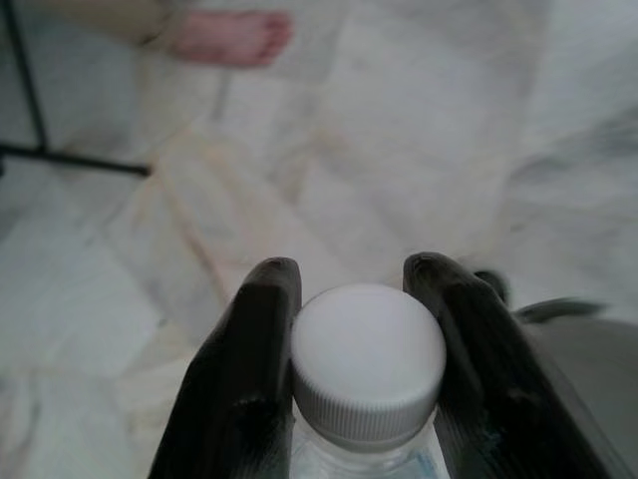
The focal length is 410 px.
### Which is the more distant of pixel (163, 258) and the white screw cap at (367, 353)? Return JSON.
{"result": "pixel (163, 258)"}

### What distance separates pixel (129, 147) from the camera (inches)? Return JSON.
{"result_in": 33.0}

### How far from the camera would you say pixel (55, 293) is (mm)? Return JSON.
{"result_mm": 856}

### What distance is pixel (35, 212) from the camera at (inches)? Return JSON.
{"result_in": 34.4}

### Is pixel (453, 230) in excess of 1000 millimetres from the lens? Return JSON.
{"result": false}

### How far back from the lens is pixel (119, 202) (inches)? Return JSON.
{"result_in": 32.8}

